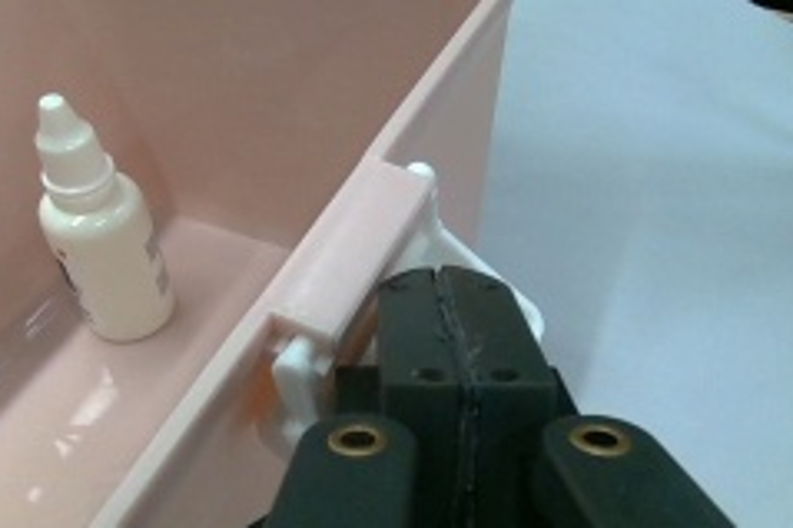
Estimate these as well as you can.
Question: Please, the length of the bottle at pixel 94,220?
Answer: Approx. 8 centimetres.

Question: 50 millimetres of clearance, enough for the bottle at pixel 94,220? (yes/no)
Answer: Yes.

